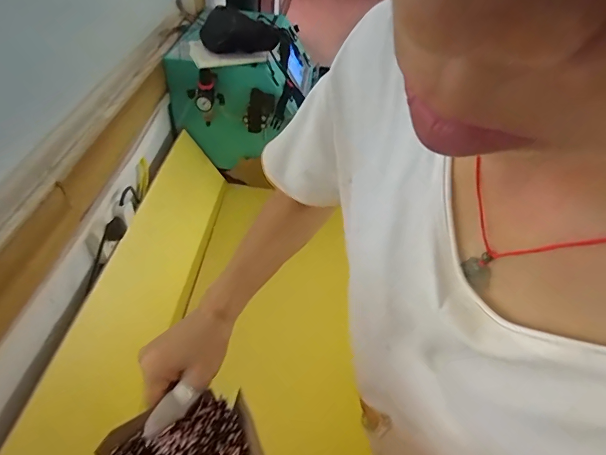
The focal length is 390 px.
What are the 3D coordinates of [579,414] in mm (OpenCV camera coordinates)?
(132, 89, 186)

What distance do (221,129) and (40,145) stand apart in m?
0.482

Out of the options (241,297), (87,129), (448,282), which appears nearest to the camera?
(448,282)

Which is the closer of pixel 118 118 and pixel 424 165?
pixel 424 165

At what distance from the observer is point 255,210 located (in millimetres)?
1191

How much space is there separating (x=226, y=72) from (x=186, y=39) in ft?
0.582

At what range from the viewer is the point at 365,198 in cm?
30.2

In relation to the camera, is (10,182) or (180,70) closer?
(10,182)

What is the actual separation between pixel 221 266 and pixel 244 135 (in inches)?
14.13

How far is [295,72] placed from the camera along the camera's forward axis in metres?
1.161

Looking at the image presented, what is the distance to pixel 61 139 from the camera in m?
0.640

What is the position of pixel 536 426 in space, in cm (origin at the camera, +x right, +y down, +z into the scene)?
(12.5, 10.7, 20.9)

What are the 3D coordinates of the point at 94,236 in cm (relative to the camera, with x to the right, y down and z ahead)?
(-37.1, 1.7, 69.6)

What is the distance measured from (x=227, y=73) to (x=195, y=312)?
71.6 centimetres

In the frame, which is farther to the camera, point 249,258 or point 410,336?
point 249,258

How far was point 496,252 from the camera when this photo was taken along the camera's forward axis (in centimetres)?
20.2

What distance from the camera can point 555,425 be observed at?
0.199 metres

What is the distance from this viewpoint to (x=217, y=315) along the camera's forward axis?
38.4 cm

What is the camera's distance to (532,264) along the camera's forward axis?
184 mm

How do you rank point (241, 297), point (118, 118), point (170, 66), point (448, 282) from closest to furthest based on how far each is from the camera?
1. point (448, 282)
2. point (241, 297)
3. point (118, 118)
4. point (170, 66)

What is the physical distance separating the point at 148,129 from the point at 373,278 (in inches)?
29.73

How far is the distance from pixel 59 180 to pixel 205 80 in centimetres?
44.5

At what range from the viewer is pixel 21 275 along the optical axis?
55.0 centimetres
